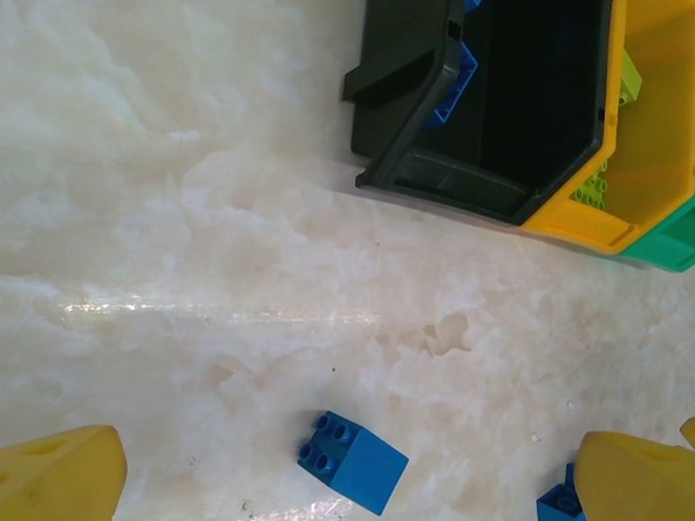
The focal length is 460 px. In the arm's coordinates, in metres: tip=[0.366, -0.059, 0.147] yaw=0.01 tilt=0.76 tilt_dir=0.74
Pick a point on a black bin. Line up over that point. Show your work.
Black bin: at (495, 105)
Where the gripper would land: (174, 366)
Error right in the image ≈ 0.194 m
Error up in the image ≈ 0.155 m
Image right, in the arm's axes = (cos(yaw), sin(yaw)) = (cos(0.01), sin(0.01)) = (1.000, 0.010)
Image up, in the arm's axes = (-sin(yaw), cos(yaw)) = (-0.010, 1.000)
Move = error right × image right + error up × image up = 0.194 × (1.000, 0.010) + 0.155 × (-0.010, 1.000) = (0.192, 0.157) m
Goal = tip + move = (0.366, -0.059) + (0.192, 0.157) = (0.558, 0.098) m
Distance to move = √(0.192² + 0.157²) = 0.248 m
Lined up to begin with (within 0.02 m)? 0.248 ≥ 0.02, so no
